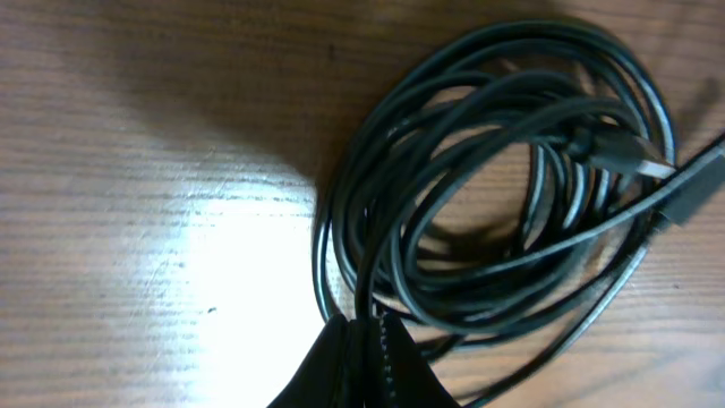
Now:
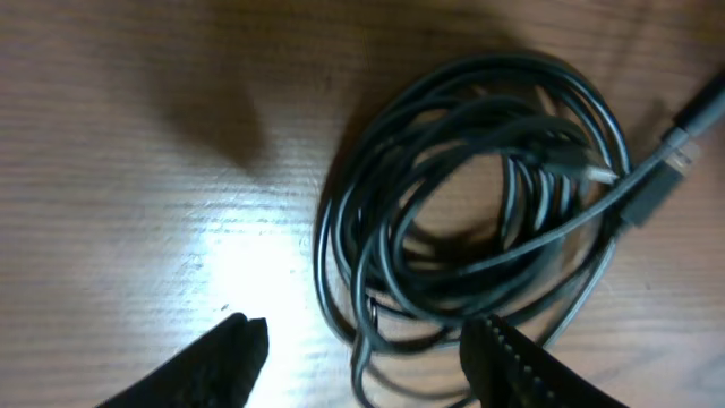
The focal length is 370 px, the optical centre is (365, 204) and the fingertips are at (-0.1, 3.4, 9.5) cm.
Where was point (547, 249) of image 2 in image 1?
[577, 250]
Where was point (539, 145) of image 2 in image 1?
[586, 133]
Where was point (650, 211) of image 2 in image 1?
[695, 207]
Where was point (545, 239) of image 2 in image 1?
[575, 239]
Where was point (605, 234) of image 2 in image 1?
[639, 230]
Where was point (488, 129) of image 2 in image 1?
[523, 112]
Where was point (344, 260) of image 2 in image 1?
[348, 262]
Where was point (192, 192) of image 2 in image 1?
[171, 180]
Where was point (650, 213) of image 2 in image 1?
[695, 209]
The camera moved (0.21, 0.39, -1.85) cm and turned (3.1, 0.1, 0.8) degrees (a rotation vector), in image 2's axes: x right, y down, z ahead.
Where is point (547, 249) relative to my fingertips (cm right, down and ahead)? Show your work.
Match in image 1: (577, 250)
Lens distortion: small
Without the rotation = (577, 250) rotated by (-3.1, -0.1, -0.8) degrees = (579, 267)
Parallax in x = 579 − 547 = 32 px
Pixels from centre = 579 − 365 = 214 px
Depth = (focal length × move right − pixels from centre × move ahead) / parallax = (370 × 0.21 − 214 × (-1.85)) / 32 = (77.7 − (-395.9)) / 32 = 473.6 / 32 = 14.8 cm
Right of the camera = (x − centre x) × depth / focal length = (547 − 365) × 14.8 / 370 = 7.3 cm
Down from the camera = (y − centre y) × depth / focal length = (249 − 204) × 14.8 / 370 = 1.8 cm
Offset = (right, down, depth) − fingertips = (7.3, 1.8, 14.8) − (-0.1, 3.4, 9.5) = (7.4, -1.6, 5.3) cm
Between the fingers? no
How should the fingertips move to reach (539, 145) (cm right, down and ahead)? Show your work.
Match in image 1: (586, 133)
Lens distortion: small
Without the rotation = (586, 133) rotated by (-3.1, -0.1, -0.8) degrees = (582, 151)
Parallax in x = 582 − 539 = 43 px
Pixels from centre = 582 − 365 = 217 px
Depth = (focal length × move right − pixels from centre × move ahead) / parallax = (370 × 0.21 − 217 × (-1.85)) / 43 = (77.7 − (-401.45)) / 43 = 479.15 / 43 = 11.1 cm
Right of the camera = (x − centre x) × depth / focal length = (539 − 365) × 11.1 / 370 = 5.2 cm
Down from the camera = (y − centre y) × depth / focal length = (145 − 204) × 11.1 / 370 = -1.8 cm
Offset = (right, down, depth) − fingertips = (5.2, -1.8, 11.1) − (-0.1, 3.4, 9.5) = (5.3, -5.2, 1.6) cm
Between the fingers? no
